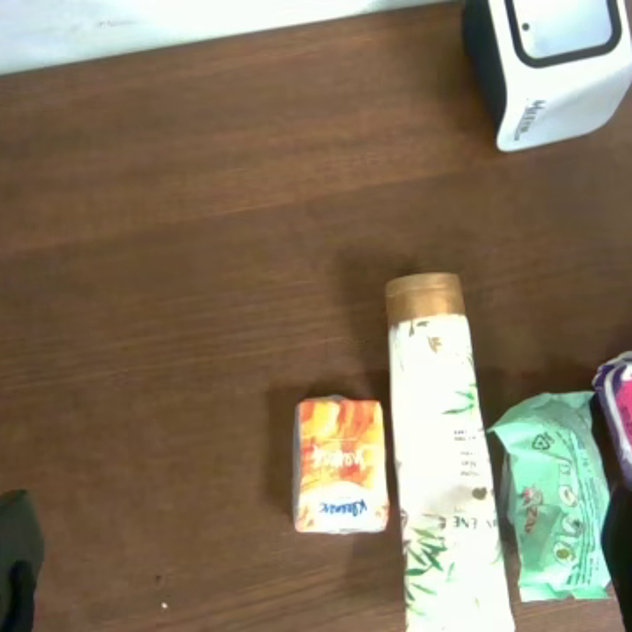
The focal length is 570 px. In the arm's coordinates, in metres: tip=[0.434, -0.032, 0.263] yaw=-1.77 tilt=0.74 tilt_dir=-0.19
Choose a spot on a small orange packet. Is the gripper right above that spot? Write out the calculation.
Small orange packet: pixel (343, 506)
Going straight down, the gripper lands at: (324, 496)
Offset right in the picture ≈ 0.010 m
Offset up in the picture ≈ -0.006 m
Picture right, in the arm's axes = (cos(yaw), sin(yaw)) = (cos(-1.77), sin(-1.77)) = (-0.198, -0.980)
Picture up, in the arm's axes = (-sin(yaw), cos(yaw)) = (0.980, -0.198)
Move = offset right × picture right + offset up × picture up = 0.010 × (-0.198, -0.980) + (-0.006) × (0.980, -0.198) = (-0.008, -0.009) m
Goal = tip + move = (0.434, -0.032) + (-0.008, -0.009) = (0.426, -0.041) m
Length of the move = √((-0.008)² + (-0.009)²) = 0.012 m
Lined up (within 0.02 m)? 0.012 < 0.02, so yes
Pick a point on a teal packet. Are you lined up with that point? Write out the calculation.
Teal packet: pixel (553, 481)
Going straight down, the gripper lands at: (324, 496)
Offset right in the picture ≈ 0.126 m
Offset up in the picture ≈ 0.009 m
Picture right, in the arm's axes = (cos(yaw), sin(yaw)) = (cos(-1.77), sin(-1.77)) = (-0.198, -0.980)
Picture up, in the arm's axes = (-sin(yaw), cos(yaw)) = (0.980, -0.198)
Move = offset right × picture right + offset up × picture up = 0.126 × (-0.198, -0.980) + 0.009 × (0.980, -0.198) = (-0.016, -0.125) m
Goal = tip + move = (0.434, -0.032) + (-0.016, -0.125) = (0.418, -0.157) m
Length of the move = √((-0.016)² + (-0.125)²) = 0.126 m
Lined up (within 0.02 m)? 0.126 ≥ 0.02, so no
